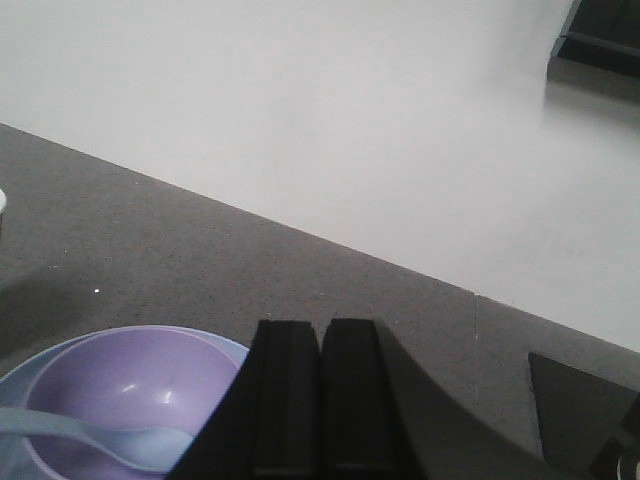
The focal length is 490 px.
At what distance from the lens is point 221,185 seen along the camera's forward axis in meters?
0.739

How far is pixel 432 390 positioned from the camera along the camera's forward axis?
3.30 inches

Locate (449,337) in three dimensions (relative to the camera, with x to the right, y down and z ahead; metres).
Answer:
(0.145, 0.130, 0.565)

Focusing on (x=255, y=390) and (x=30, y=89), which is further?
(x=30, y=89)

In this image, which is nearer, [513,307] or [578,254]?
[578,254]

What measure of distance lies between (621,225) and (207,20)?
0.578m

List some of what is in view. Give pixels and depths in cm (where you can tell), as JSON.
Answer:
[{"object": "lavender bowl", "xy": [130, 385], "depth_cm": 36.2}, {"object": "pale blue spoon", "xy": [120, 440], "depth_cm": 31.9}, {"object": "light blue plate", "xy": [236, 347]}]

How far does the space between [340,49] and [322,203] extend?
0.206 m

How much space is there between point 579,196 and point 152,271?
0.502 m

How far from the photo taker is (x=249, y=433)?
75mm

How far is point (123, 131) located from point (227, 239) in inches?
10.35

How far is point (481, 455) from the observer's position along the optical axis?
67 mm

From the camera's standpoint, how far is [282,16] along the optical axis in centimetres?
63.2

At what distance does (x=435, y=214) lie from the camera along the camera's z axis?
2.162 ft

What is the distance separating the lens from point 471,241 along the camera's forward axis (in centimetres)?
65.7

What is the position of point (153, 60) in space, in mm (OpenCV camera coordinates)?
(-236, -228, 702)

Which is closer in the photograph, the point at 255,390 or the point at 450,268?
the point at 255,390

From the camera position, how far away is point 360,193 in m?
0.680
